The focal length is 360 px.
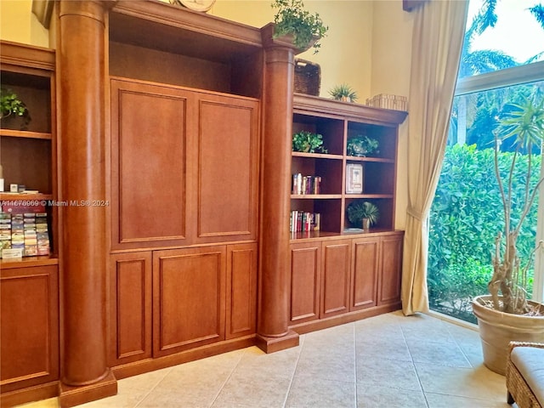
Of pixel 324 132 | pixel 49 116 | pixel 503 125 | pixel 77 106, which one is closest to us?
pixel 77 106

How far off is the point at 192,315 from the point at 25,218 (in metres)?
1.32

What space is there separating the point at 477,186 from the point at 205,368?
3003 mm

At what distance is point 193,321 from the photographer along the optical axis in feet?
9.06

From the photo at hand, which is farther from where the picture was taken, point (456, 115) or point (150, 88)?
point (456, 115)

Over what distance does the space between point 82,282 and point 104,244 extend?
0.86 ft

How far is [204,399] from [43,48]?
2388 mm

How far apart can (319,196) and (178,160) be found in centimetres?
144

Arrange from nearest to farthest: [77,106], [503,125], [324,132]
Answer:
1. [77,106]
2. [503,125]
3. [324,132]

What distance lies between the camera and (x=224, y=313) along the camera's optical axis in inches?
114

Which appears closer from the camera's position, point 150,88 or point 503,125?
point 150,88

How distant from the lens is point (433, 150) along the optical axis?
11.8 feet

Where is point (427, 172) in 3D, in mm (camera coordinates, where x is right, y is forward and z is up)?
(1576, 3668, 315)

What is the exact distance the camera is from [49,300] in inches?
89.4

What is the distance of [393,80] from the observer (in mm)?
4145

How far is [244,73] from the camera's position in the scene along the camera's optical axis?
3131mm

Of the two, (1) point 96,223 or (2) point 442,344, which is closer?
(1) point 96,223

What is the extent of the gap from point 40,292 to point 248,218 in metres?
1.51

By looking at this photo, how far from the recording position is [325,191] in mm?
3805

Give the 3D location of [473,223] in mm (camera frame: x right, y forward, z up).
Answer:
(2004, 3600, -191)

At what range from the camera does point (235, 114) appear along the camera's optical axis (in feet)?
9.34

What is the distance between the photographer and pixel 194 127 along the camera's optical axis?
2.67 metres

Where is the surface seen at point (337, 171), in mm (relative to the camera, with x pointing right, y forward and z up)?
(663, 3680, 334)
